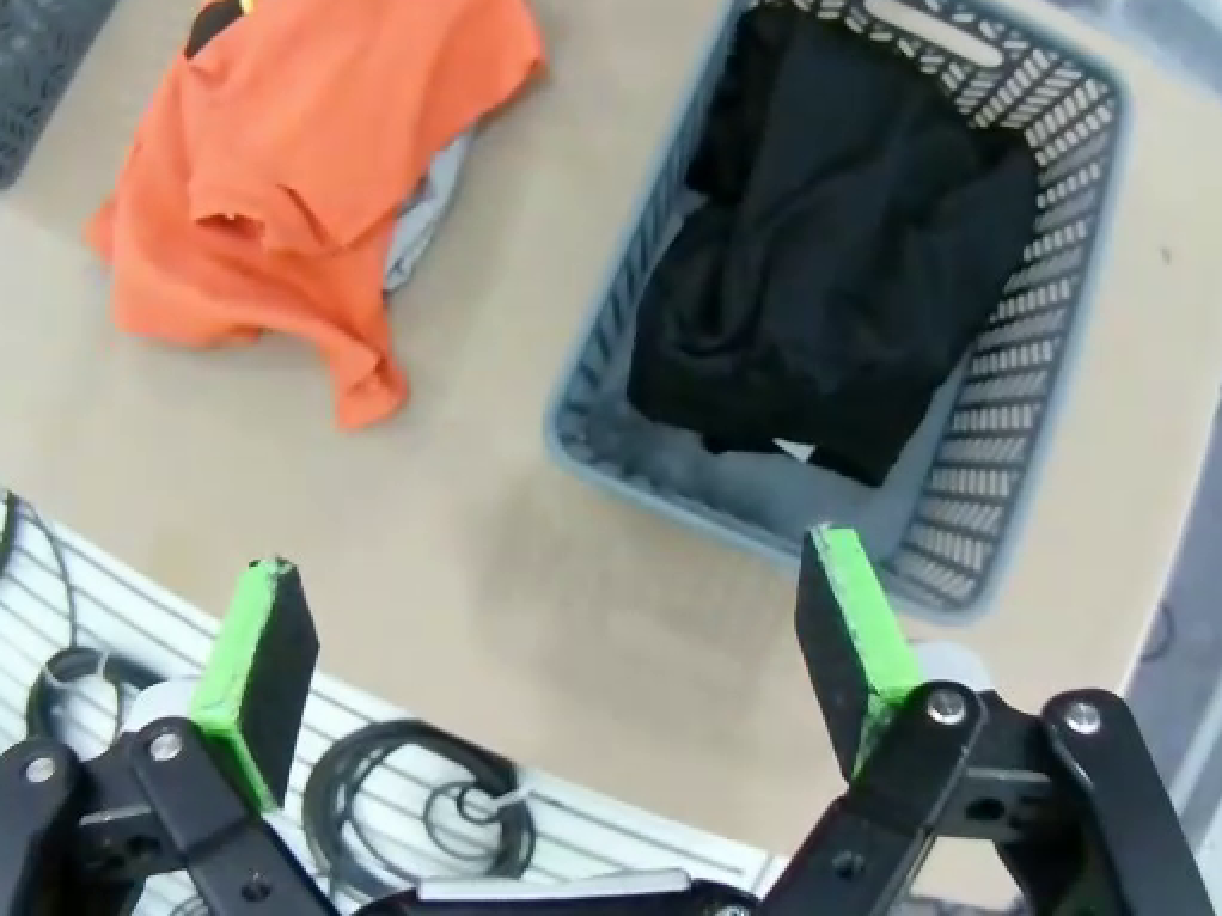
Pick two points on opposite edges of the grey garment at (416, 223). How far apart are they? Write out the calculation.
Actual size ~ 10.0 cm
Edges: (385, 287), (461, 135)
Size in pixels = sqrt((461 - 385)**2 + (287 - 135)**2) = 170 px
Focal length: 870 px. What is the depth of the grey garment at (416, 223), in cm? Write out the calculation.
Distance = focal length * actual size / size in pixels = 870 * 10.0 / 170 = 51.2 cm
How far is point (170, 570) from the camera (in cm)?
50.5
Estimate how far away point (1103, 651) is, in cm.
46.8
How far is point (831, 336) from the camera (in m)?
0.384
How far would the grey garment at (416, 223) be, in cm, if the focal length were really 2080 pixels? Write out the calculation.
Distance = focal length * actual size / size in pixels = 2080 * 10.0 / 170 = 122.4 cm
